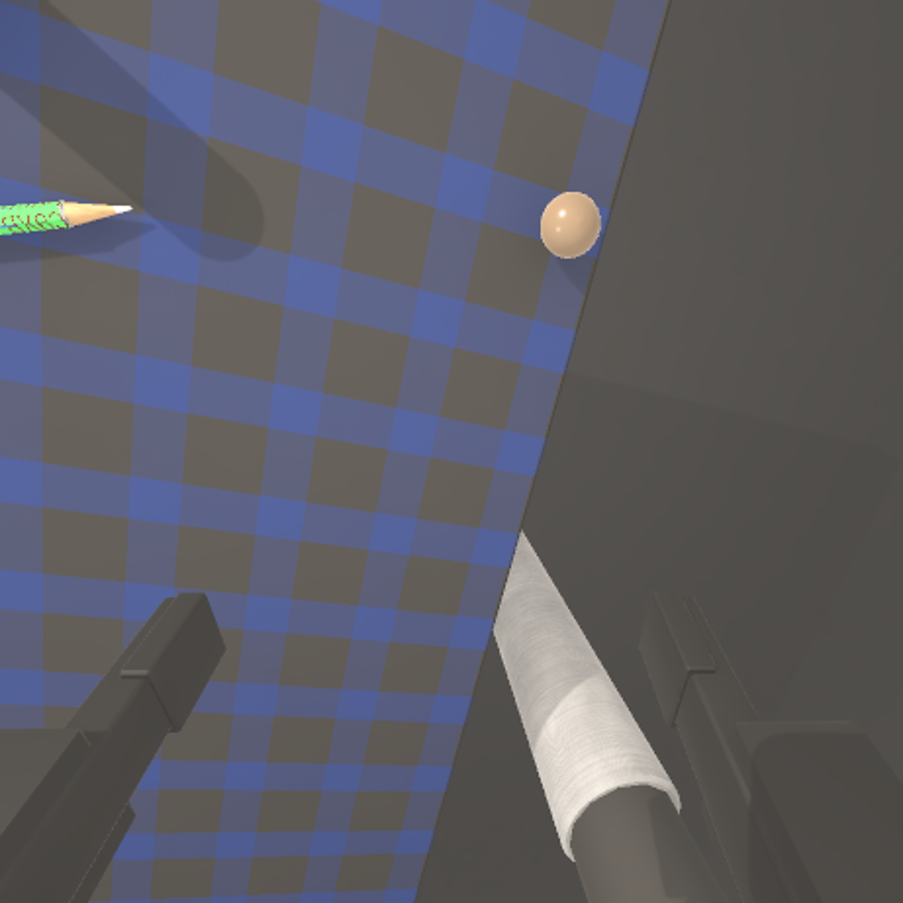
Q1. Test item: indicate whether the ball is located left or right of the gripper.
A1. right

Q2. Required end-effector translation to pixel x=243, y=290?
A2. left by 92 millimeters, up by 44 millimeters, forward by 148 millimeters

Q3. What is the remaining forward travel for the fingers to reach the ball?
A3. about 151 millimeters

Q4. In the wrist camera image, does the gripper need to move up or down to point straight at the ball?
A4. up

